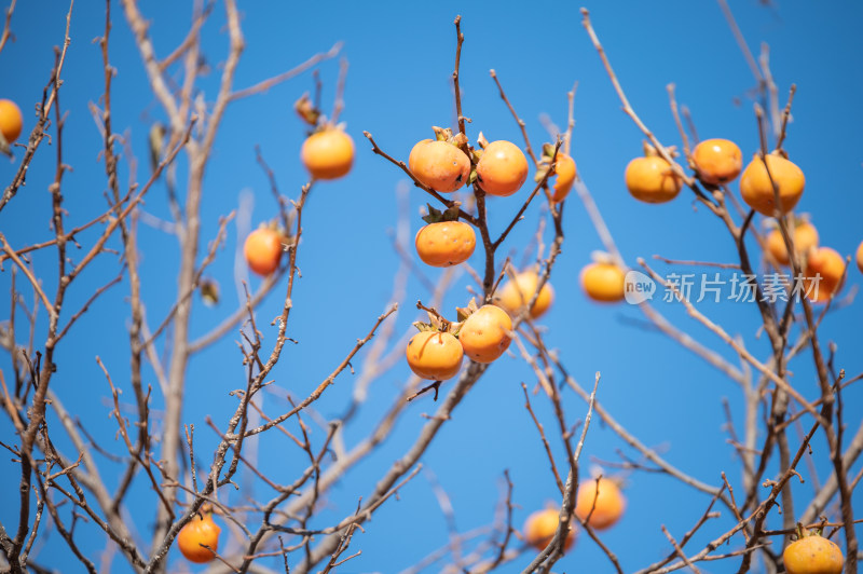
**If you measured straight from the persimmon at <765, 183> to the spot at <428, 349> with a ruler, what would you get? I need it in metres. A rough figure will do.**
The distance of the persimmon at <765, 183> from the spot at <428, 349> is about 0.36 m.

**What's the camera depth reading for the persimmon at <765, 183>? I need it in metres. A rough figure will do.**
Measured from the camera, the persimmon at <765, 183> is 0.93 m away.

**Could you check if the spot at <428, 349> is closer to the camera than 2 m?**
yes

